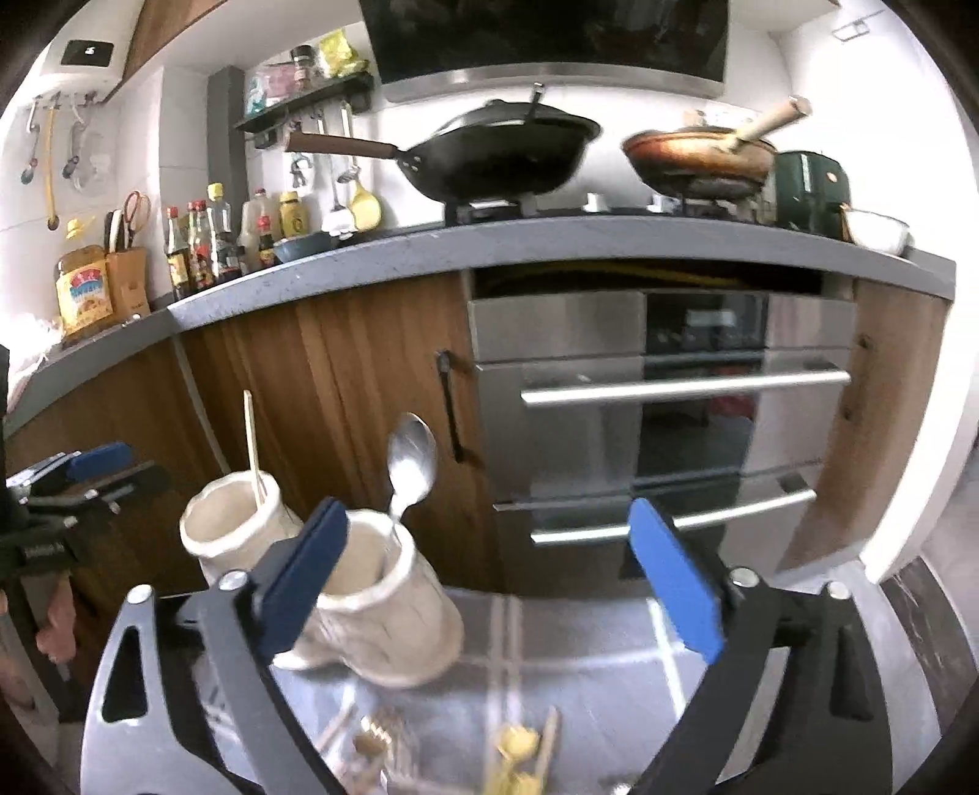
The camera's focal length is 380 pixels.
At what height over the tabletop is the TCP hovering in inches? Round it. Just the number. 8
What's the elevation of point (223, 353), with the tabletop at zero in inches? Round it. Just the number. 8
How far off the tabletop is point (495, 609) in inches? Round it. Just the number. 0
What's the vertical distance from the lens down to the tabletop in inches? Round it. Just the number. 11
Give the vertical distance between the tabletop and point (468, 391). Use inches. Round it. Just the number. 4
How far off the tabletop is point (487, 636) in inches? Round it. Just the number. 0
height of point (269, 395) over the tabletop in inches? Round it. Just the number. 5
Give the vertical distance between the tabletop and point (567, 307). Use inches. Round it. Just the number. 8
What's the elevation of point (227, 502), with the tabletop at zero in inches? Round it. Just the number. 6
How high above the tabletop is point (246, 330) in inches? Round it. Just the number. 9
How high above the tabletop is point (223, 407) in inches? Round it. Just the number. 4
